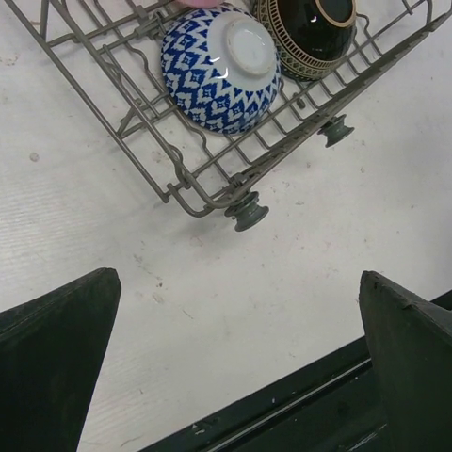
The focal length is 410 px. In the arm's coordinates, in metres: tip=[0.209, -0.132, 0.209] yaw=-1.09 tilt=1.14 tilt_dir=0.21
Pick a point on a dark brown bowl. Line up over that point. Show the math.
Dark brown bowl: pixel (308, 24)
Spot straight below the gripper: (117, 292)
Gap right in the picture ~ 0.143 m
Gap up in the picture ~ 0.253 m
Picture right, in the arm's axes = (cos(yaw), sin(yaw)) = (cos(-1.09), sin(-1.09)) = (0.462, -0.887)
Picture up, in the arm's axes = (-sin(yaw), cos(yaw)) = (0.887, 0.462)
Move = gap right * picture right + gap up * picture up = 0.143 * (0.462, -0.887) + 0.253 * (0.887, 0.462) = (0.290, -0.010) m
Target = tip + move = (0.209, -0.132) + (0.290, -0.010) = (0.499, -0.142) m
Length of the move = sqrt(0.290**2 + (-0.010)**2) = 0.290 m
Lined up before the move (within 0.02 m)? 0.290 >= 0.02, so no
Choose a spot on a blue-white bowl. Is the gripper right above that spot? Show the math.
Blue-white bowl: pixel (219, 56)
Spot straight below the gripper: (117, 292)
Gap right in the picture ~ 0.054 m
Gap up in the picture ~ 0.188 m
Picture right, in the arm's axes = (cos(yaw), sin(yaw)) = (cos(-1.09), sin(-1.09)) = (0.462, -0.887)
Picture up, in the arm's axes = (-sin(yaw), cos(yaw)) = (0.887, 0.462)
Move = gap right * picture right + gap up * picture up = 0.054 * (0.462, -0.887) + 0.188 * (0.887, 0.462) = (0.192, 0.039) m
Target = tip + move = (0.209, -0.132) + (0.192, 0.039) = (0.401, -0.093) m
Length of the move = sqrt(0.192**2 + 0.039**2) = 0.196 m
Lined up (within 0.02 m)? 0.196 >= 0.02, so no
